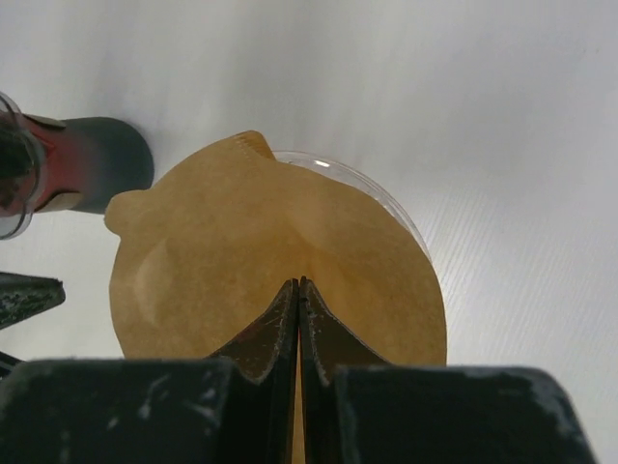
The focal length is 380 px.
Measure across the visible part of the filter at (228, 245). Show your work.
Actual size ≈ 9.6 cm
Edges: (120, 243), (422, 250)
Apparent size = √((422 - 120)² + (250 - 243)²) = 302 px
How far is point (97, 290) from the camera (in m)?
0.38
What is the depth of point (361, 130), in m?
0.32
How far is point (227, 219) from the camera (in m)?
0.14
